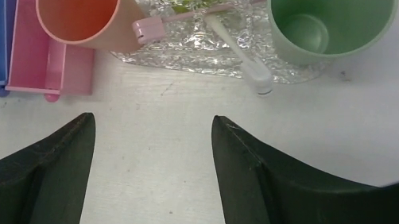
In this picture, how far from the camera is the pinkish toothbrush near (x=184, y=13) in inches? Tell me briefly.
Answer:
Close to 12.8 in.
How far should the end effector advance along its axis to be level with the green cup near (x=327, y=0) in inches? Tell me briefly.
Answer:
Approximately 6.9 in.
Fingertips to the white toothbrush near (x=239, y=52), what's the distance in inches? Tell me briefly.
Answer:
About 5.5 in straight-line.
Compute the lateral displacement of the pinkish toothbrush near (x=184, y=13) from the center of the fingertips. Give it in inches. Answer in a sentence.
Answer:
It's 1.2 in right.
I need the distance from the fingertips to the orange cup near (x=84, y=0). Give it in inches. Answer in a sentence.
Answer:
Distance is 9.5 in.
